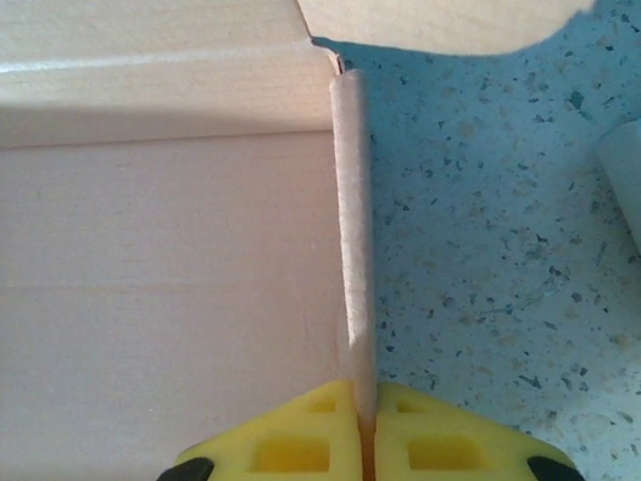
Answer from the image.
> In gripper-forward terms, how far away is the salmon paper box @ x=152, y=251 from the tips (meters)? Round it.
about 0.04 m
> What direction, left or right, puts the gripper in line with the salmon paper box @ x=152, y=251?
left
